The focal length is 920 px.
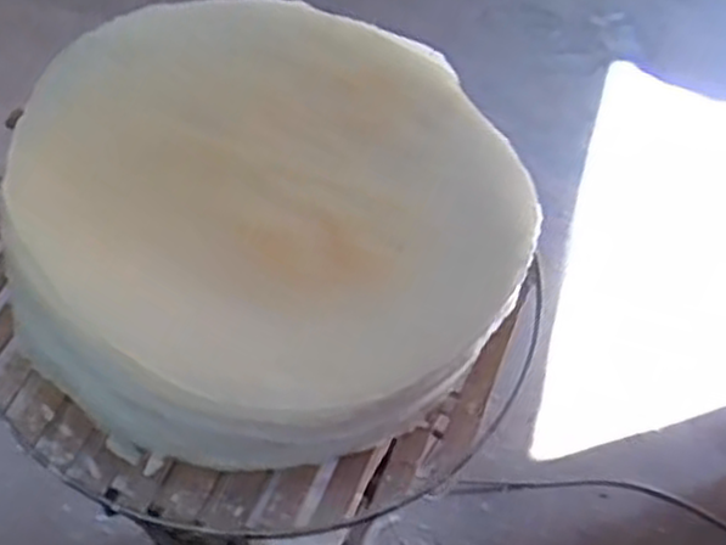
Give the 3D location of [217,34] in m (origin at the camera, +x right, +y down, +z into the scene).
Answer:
(-0.123, -0.200, 0.766)

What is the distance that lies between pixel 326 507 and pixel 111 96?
1.140 feet

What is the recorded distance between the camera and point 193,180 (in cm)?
68.0

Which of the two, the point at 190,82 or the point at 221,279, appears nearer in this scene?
the point at 221,279

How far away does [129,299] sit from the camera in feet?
1.982

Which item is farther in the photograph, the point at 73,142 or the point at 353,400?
the point at 73,142

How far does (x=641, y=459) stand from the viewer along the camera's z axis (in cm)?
166.6

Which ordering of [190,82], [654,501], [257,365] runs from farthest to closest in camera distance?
1. [654,501]
2. [190,82]
3. [257,365]

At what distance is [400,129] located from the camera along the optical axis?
74.3cm

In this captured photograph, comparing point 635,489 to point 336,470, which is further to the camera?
point 635,489

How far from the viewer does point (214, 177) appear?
687 millimetres

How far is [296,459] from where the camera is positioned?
651 millimetres

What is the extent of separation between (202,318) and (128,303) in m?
0.049

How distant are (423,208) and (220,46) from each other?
0.735 feet

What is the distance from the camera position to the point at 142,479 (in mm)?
657

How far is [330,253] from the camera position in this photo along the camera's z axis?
651 millimetres

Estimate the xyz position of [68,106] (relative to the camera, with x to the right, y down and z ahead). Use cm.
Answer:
(-22.1, -12.5, 68.1)

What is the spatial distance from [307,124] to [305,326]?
7.46 inches

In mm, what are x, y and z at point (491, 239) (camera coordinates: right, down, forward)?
(95, -25, 690)

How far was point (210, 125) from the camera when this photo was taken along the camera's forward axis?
71.0 centimetres

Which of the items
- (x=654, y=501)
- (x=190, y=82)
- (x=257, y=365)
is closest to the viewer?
(x=257, y=365)

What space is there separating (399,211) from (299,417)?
0.177m

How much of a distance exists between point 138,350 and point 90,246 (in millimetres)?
88
